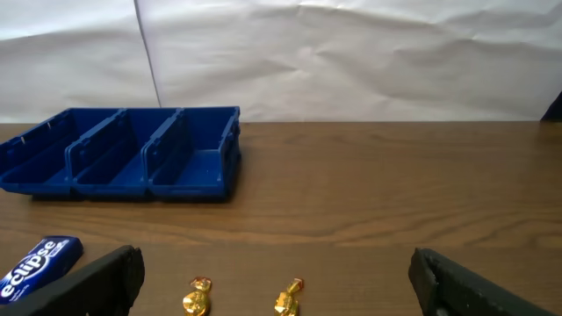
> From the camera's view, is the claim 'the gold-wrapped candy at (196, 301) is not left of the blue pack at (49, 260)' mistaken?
no
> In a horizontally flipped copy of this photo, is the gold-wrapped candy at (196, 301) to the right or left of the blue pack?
left
